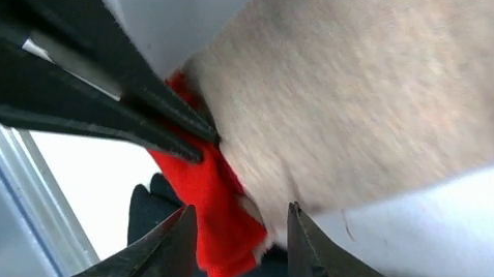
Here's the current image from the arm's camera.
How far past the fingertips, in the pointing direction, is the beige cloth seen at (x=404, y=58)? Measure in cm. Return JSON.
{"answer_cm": 1.4}

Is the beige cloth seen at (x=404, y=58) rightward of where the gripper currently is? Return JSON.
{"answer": true}

